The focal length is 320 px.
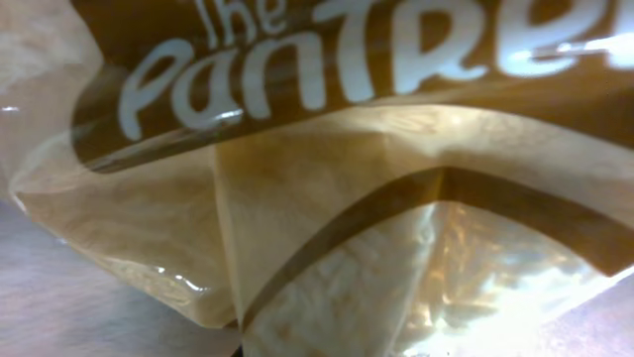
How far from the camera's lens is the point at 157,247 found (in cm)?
9.1

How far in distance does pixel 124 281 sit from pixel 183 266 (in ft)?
0.070

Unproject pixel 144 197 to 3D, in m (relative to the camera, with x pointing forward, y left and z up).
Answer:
(0.084, 0.045, -0.005)

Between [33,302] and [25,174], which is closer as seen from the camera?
[25,174]

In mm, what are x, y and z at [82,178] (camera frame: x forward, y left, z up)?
(78, 57, 0)

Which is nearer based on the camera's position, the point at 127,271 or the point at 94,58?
the point at 94,58

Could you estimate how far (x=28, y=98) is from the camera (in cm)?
6.8

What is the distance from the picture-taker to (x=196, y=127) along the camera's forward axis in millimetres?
77

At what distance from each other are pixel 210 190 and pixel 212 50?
36 millimetres

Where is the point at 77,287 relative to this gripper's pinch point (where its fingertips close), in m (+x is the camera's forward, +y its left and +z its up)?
(0.002, 0.072, 0.001)

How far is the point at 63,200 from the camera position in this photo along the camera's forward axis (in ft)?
0.265

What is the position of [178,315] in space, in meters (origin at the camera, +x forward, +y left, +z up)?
(0.111, 0.047, -0.048)

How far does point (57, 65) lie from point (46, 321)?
85mm

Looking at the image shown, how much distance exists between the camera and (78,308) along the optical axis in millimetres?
102

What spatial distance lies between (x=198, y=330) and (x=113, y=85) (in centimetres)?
8.9

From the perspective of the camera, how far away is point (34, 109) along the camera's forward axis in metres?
0.070

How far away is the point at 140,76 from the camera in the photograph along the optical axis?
7.0cm

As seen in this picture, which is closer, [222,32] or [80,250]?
[222,32]

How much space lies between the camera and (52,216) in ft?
0.270

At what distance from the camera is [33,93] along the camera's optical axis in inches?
2.69

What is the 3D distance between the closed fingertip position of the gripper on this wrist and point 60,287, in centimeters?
7.6

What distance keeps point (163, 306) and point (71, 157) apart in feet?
0.185
